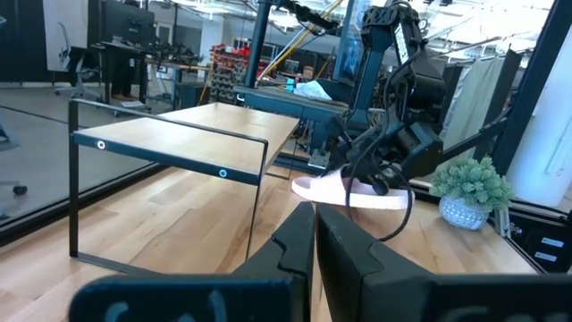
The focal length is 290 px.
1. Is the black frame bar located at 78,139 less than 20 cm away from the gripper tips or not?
no
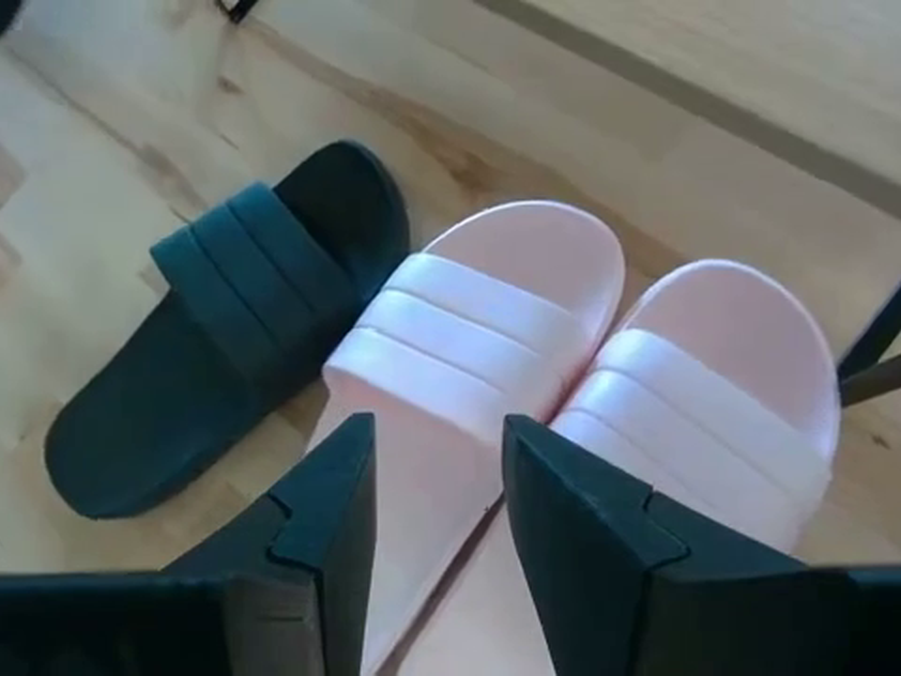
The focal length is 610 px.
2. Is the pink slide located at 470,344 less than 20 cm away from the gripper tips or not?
yes
